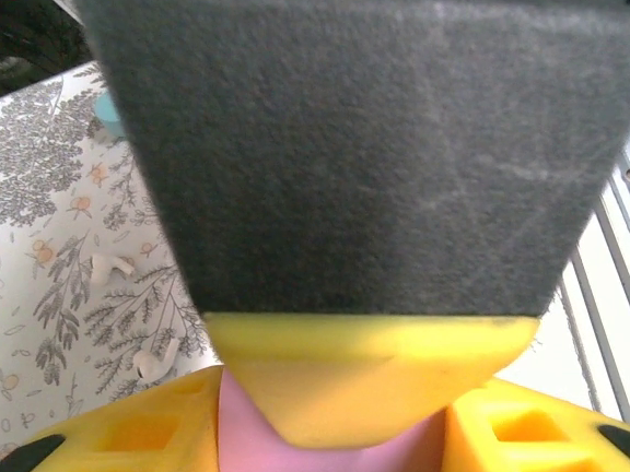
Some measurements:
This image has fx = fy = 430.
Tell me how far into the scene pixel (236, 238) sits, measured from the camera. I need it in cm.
About 4.1 cm from the camera.
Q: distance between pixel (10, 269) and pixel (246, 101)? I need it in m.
About 0.354 m apart.
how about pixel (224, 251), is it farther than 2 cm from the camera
Yes.
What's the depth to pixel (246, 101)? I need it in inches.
Its depth is about 1.4 in.
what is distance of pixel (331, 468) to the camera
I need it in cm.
Maybe 6.9 cm.
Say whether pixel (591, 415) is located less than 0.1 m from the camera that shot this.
Yes.
